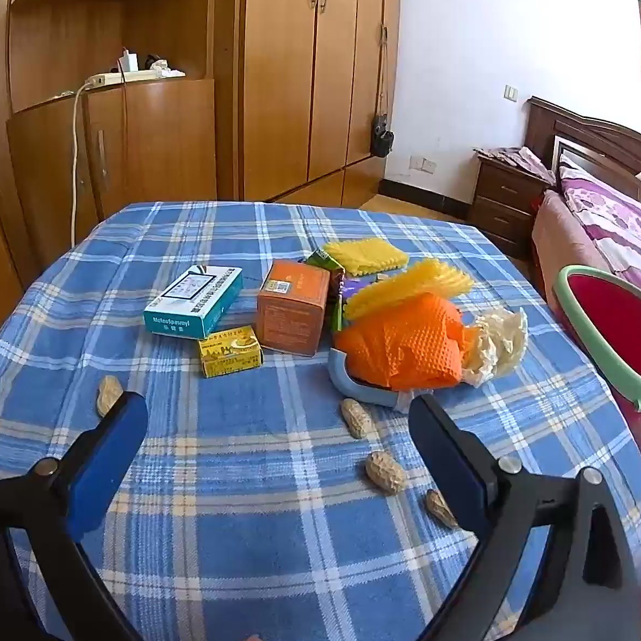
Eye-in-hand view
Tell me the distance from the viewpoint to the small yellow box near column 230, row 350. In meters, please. ~0.219 m
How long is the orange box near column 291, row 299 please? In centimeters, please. ~6.4 cm
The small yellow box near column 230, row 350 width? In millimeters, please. ~41 mm
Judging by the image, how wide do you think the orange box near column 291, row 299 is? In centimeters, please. ~4.4 cm
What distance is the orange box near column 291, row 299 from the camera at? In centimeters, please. ~21.4 cm
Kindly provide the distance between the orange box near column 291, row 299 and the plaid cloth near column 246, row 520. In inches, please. ~5.3 in
